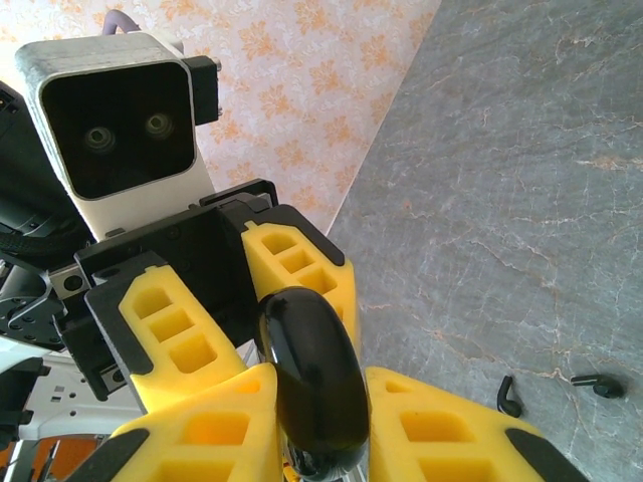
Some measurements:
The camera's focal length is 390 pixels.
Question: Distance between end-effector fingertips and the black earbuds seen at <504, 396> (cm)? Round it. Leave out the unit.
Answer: 27

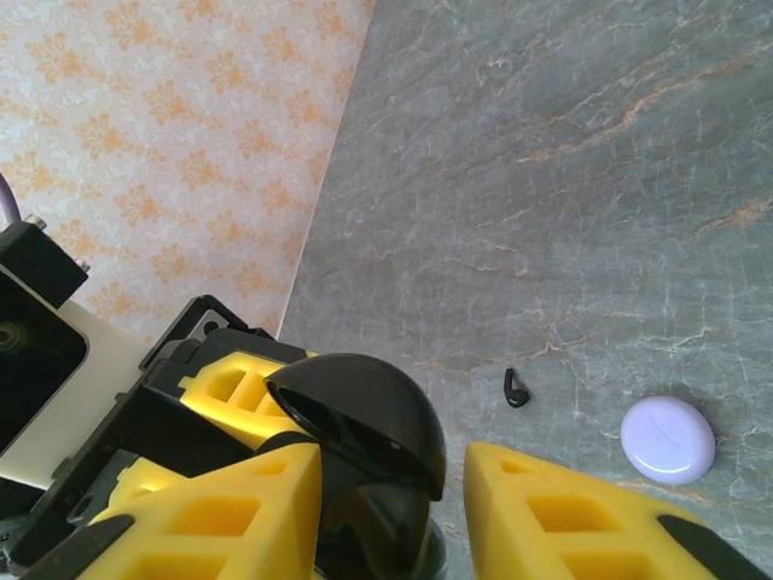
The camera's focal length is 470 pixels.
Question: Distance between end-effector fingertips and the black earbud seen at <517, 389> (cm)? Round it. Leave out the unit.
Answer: 30

